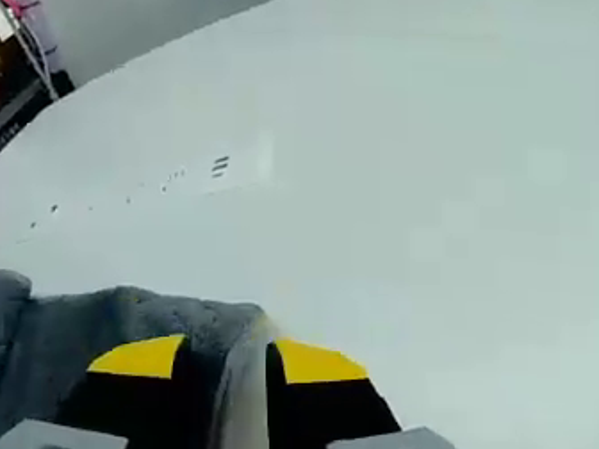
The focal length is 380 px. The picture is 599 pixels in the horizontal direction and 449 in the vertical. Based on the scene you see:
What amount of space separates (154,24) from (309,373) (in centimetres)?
254.6

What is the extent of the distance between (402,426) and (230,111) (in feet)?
1.059

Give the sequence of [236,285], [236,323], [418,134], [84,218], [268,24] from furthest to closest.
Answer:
[268,24]
[84,218]
[418,134]
[236,285]
[236,323]

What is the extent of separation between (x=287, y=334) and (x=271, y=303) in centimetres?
2.1

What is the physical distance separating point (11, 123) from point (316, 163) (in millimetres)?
2405

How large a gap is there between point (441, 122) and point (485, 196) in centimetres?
7.7

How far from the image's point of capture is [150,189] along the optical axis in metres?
0.306

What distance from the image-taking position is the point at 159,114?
434 mm

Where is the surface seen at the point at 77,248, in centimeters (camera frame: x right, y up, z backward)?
(-18.4, -2.6, -27.7)

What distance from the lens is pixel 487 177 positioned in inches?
7.59

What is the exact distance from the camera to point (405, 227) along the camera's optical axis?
19.2 cm

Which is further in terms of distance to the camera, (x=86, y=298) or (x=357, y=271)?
(x=86, y=298)

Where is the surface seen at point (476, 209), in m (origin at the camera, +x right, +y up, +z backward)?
(0.093, 0.005, -0.182)

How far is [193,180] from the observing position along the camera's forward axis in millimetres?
293

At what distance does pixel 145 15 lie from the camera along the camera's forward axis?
6.565ft

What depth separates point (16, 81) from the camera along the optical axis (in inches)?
77.51

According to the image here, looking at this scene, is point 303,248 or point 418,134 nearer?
point 303,248

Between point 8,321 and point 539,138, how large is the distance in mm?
372

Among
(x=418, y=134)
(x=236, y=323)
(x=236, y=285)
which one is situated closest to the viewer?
(x=236, y=323)

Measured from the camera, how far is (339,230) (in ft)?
0.675

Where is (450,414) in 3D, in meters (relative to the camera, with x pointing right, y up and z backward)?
(0.059, -0.072, -0.121)

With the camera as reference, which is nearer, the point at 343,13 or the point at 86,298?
the point at 86,298

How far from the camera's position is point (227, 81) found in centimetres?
43.4
